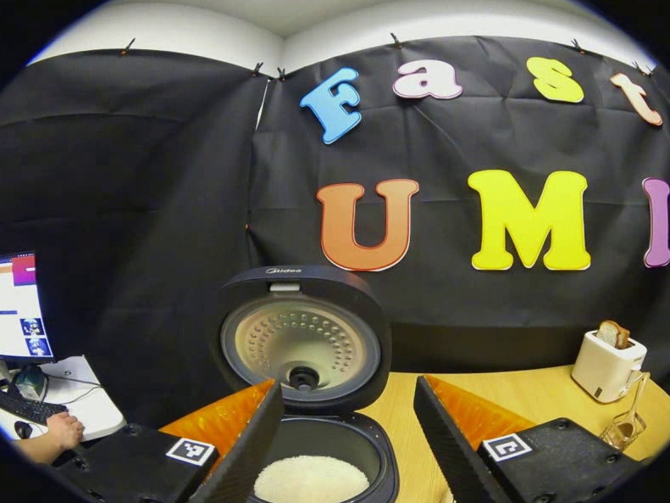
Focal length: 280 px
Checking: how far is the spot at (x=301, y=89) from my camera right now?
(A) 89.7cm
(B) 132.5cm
(A) 89.7cm
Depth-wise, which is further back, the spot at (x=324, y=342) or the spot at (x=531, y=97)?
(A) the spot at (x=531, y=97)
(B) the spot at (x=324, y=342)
(A) the spot at (x=531, y=97)
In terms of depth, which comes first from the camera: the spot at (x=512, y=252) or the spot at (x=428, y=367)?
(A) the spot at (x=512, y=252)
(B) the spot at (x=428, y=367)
(A) the spot at (x=512, y=252)
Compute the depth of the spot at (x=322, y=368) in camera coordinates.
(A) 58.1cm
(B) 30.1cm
(B) 30.1cm
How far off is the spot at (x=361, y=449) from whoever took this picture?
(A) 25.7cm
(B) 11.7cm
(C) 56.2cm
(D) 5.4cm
(A) 25.7cm
